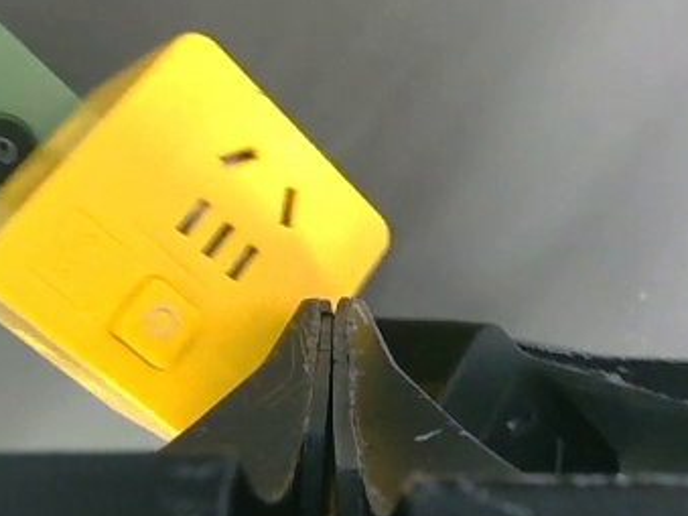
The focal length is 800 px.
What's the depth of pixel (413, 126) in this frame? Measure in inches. It's about 10.2 inches away.
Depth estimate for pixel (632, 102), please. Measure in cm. Maybe 29.1 centimeters.
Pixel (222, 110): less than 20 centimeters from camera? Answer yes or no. Yes
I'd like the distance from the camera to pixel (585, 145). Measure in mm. Its depth is about 289 millimeters.
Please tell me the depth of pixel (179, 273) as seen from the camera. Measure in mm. Depth: 143 millimeters.
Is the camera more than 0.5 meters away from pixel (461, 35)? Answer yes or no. No
